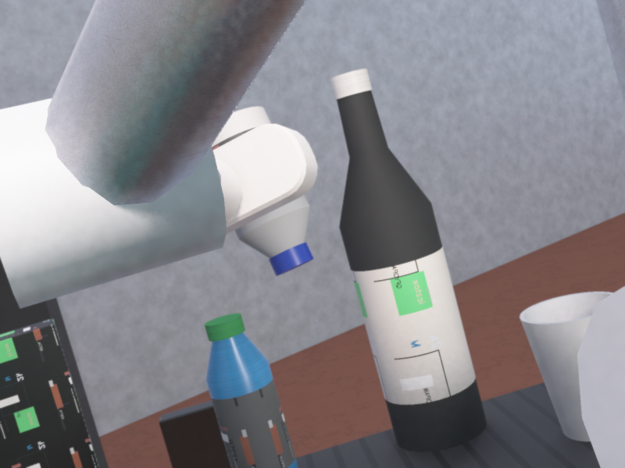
I'm about to grab the bottle near x=403, y=285. How wide is it (centimeters)? Round it. Just the number.
7
Length of the bottle near x=403, y=285 (centimeters)? Round it. Just the number.
30
For this image, determine the depth of the bottle near x=403, y=285. In centimeters, please. Round it. Just the number.
59
